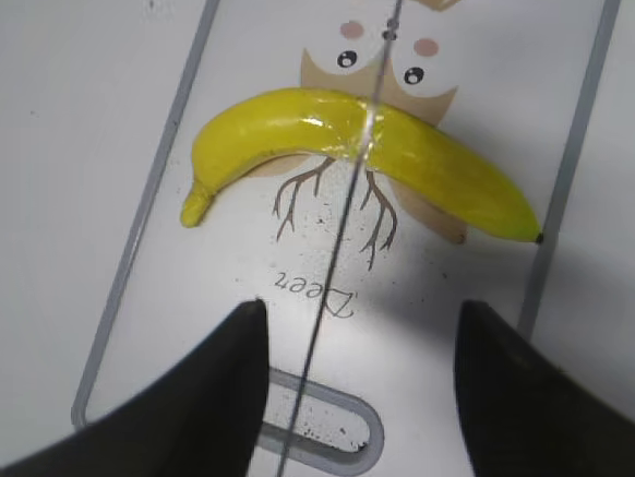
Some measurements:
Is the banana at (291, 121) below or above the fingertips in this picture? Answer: above
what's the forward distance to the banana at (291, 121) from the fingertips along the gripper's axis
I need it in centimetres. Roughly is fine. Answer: 16
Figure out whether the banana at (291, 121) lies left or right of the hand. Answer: left
